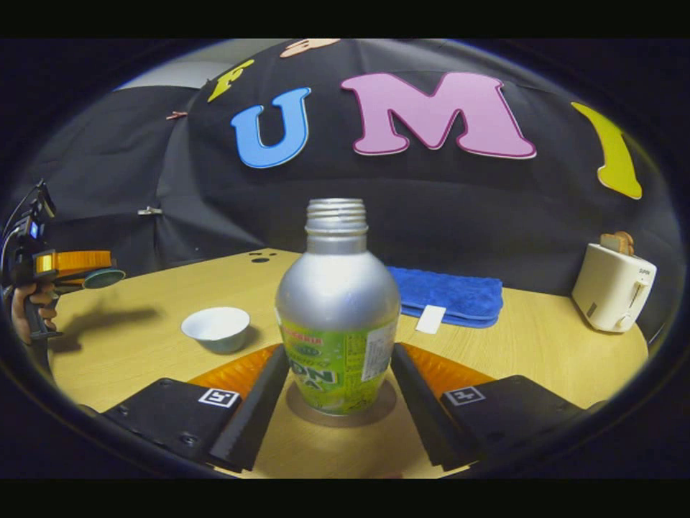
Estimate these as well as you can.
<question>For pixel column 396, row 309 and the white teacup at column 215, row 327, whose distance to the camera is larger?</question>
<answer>the white teacup at column 215, row 327</answer>
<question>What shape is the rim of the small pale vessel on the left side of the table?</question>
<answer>Its rim is round.</answer>
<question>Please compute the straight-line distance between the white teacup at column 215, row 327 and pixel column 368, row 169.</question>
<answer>44.0 centimeters</answer>
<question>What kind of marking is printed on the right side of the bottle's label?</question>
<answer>A barcode</answer>
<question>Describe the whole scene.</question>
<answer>A silver bottle with a green label stands on a light wooden table between the jaws of a gripper. Behind it are a small pale bowl or cup, a blue cloth and a white toaster with bread in it, while a hand holds another device at the left. Large colorful letters hang on a black cloth backdrop.</answer>
